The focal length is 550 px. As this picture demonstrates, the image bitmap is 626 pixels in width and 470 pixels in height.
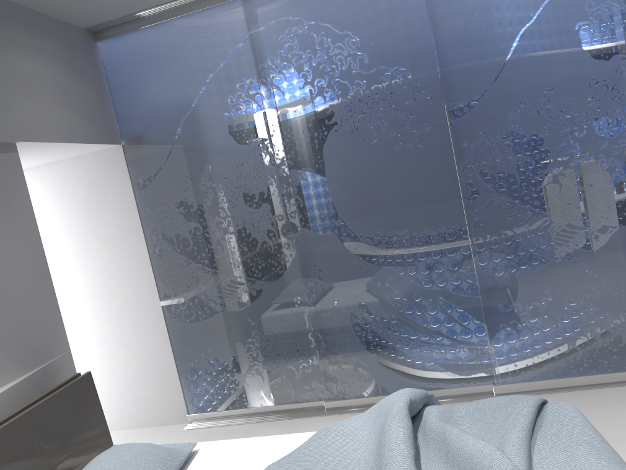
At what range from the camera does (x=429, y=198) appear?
326 centimetres

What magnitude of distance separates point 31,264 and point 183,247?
110 cm

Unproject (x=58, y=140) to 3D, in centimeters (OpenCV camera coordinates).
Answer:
(-142, -53, 307)

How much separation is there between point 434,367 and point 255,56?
221 cm

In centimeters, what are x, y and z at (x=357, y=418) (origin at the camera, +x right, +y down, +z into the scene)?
(19, 80, 240)

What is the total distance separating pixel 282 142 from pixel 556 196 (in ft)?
5.34

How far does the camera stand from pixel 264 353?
3676 millimetres

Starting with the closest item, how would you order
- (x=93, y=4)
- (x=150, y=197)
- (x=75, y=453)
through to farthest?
(x=75, y=453), (x=93, y=4), (x=150, y=197)

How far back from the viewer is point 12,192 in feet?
8.86

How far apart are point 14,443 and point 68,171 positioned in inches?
84.2

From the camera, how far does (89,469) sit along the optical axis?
2.15 m

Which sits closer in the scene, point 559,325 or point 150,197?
point 559,325

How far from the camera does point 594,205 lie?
305 centimetres

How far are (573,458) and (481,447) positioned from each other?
31 cm

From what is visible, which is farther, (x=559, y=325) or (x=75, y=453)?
(x=559, y=325)

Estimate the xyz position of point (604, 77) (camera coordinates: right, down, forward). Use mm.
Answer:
(1560, -840, 2941)

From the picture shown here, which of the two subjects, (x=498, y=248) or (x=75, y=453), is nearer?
(x=75, y=453)

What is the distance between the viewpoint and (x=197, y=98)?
352 centimetres

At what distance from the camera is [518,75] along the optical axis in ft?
9.95

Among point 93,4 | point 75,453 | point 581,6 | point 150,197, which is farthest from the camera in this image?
point 150,197

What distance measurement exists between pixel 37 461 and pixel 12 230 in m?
1.08

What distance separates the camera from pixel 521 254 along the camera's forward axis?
3.17m

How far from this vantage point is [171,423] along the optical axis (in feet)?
12.9
